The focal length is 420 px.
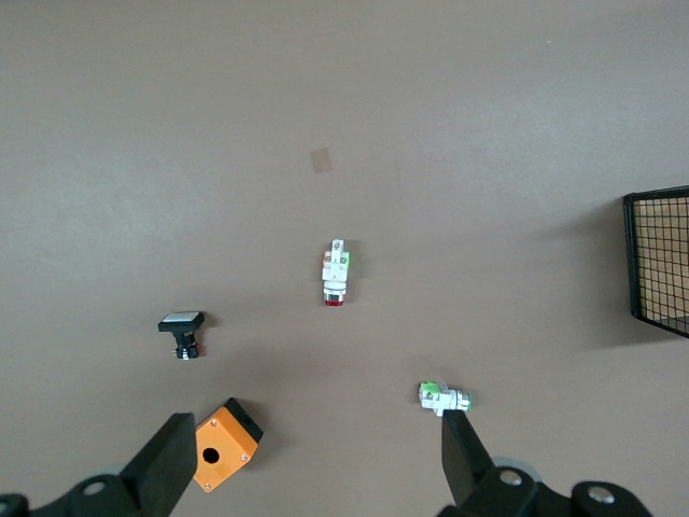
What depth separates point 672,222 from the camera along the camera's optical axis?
0.47m

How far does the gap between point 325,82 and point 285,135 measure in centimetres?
8.2

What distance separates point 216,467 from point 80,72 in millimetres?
536

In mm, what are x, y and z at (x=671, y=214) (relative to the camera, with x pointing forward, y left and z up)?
(473, -370, 55)

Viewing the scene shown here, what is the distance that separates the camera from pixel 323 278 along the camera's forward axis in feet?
1.70

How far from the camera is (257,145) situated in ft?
1.75

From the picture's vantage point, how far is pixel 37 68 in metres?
0.54

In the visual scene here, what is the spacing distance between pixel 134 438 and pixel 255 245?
335 millimetres

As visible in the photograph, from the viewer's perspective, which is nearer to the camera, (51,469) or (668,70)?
(668,70)

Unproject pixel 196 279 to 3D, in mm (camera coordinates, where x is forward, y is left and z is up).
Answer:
(560, 204, -22)

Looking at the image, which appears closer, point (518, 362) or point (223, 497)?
point (518, 362)

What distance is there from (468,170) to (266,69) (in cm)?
28.4

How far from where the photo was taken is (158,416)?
58.7 cm

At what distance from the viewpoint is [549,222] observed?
0.52m

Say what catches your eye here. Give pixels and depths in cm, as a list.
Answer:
- silvery-green cap [444,400]: 52.0 cm
- orange box [221,446]: 51.4 cm
- black switch [181,329]: 53.5 cm
- red button [335,275]: 51.3 cm

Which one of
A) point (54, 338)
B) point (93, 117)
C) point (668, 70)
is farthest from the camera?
point (54, 338)

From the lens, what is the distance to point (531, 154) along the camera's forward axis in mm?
513

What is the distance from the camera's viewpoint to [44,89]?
0.54 meters
